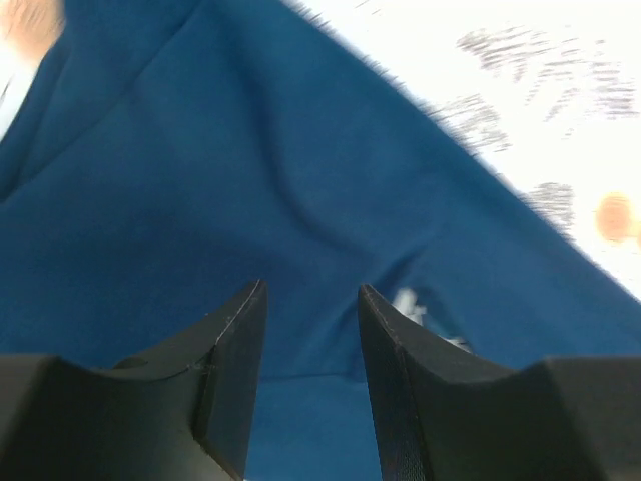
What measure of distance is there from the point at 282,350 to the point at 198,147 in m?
0.115

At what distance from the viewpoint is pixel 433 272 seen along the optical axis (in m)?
0.236

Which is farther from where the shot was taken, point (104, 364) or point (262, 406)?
point (262, 406)

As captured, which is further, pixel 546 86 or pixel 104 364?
pixel 546 86

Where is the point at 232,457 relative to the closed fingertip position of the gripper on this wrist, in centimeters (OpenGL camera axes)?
(-1.7, -3.2, 5.8)

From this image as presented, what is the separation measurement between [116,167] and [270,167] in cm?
7.4

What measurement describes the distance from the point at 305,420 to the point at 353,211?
0.121 meters

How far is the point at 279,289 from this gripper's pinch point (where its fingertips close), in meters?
0.066

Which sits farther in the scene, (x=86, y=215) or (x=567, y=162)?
(x=567, y=162)

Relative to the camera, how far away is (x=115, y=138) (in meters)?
0.184

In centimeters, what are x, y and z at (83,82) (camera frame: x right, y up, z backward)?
(-10.5, 7.4, -17.9)

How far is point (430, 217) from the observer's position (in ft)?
0.758

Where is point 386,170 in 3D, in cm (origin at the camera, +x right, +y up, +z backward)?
(4.1, 4.1, -21.9)

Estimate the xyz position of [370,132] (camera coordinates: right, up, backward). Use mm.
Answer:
(31, 61, -214)

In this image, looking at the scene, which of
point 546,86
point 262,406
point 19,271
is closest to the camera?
point 19,271

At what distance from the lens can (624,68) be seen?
0.881 feet

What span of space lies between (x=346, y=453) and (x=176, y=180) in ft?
0.597

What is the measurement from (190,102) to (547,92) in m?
0.223

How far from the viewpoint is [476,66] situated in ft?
0.779

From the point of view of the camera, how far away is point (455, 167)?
0.235 meters

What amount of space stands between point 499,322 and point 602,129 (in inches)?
6.00

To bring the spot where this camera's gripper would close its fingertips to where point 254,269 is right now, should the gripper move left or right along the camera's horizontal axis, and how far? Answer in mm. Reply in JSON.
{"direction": "left", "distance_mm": 29}

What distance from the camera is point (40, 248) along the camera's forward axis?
0.180m

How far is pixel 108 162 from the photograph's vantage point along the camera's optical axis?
0.184m

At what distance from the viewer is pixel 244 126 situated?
199 mm

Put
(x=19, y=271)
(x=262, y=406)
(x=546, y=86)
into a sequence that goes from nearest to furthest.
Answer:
(x=19, y=271), (x=262, y=406), (x=546, y=86)

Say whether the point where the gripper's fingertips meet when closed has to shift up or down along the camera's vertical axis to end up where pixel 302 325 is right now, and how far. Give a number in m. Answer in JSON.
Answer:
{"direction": "down", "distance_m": 0.027}
